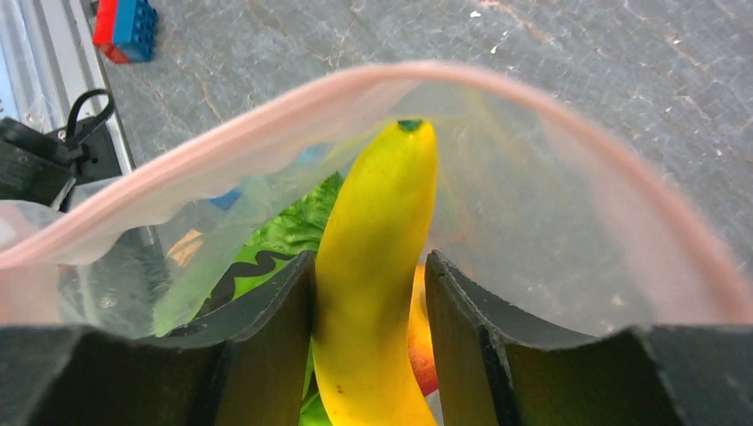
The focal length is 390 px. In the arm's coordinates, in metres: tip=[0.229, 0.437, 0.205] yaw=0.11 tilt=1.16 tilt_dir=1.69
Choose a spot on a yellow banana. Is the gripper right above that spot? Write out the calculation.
Yellow banana: at (380, 216)
Where the gripper would land: (370, 257)
Error right in the image ≈ 0.004 m
Error up in the image ≈ 0.007 m
Image right, in the arm's axes = (cos(yaw), sin(yaw)) = (cos(0.11), sin(0.11)) = (0.994, 0.110)
Image up, in the arm's axes = (-sin(yaw), cos(yaw)) = (-0.110, 0.994)
Move = error right * image right + error up * image up = 0.004 * (0.994, 0.110) + 0.007 * (-0.110, 0.994) = (0.003, 0.007) m
New position = tip + move = (0.229, 0.437) + (0.003, 0.007) = (0.232, 0.444) m
Distance to move = sqrt(0.003^2 + 0.007^2) = 0.008 m
Lined up (within 0.02 m)? 0.008 < 0.02, so yes
